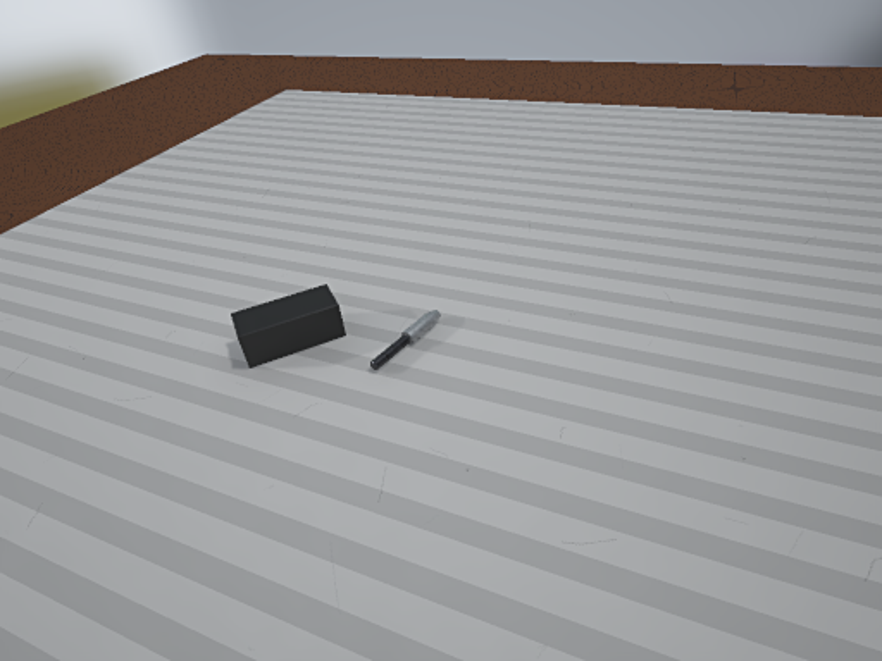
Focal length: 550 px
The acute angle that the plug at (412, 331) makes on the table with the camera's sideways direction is 52°.
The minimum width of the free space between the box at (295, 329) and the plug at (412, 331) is 3.4 cm.
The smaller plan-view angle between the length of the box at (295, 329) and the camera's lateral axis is 26°.
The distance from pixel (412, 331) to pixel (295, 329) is 7.0 cm.
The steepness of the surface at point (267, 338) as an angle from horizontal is 89°.
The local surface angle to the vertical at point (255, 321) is 89°.
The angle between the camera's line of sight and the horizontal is 39°.
